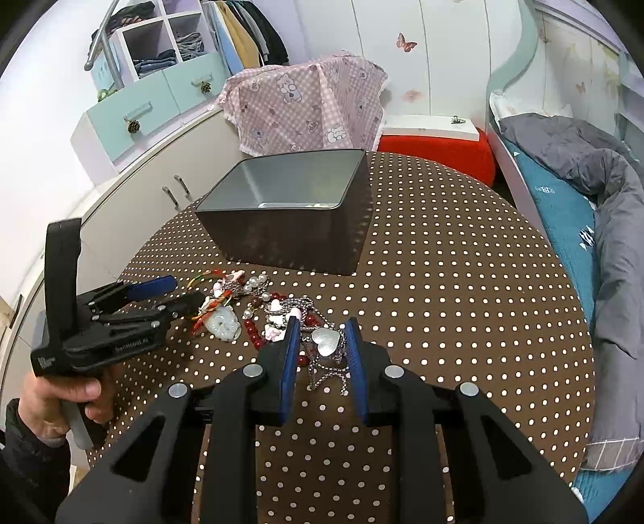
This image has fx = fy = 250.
Give a pixel on any box, and its distance along the optical axis in mm. Write 'can't see it' for anything that's not in the picture. -> (290,214), 169 millimeters
Where in the image do you see the pink checked cloth, and how far from the camera (in mm)? Write 'can't see it' for anything that's not in the picture. -> (306,109), 845 millimeters
Point to a red stool. Write 'can't see it' for anything that's not in the picture. -> (439,149)
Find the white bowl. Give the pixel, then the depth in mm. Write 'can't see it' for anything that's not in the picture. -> can't see it
Can you see a heart pendant? Write 1 for yes and 0 for no. -> 1
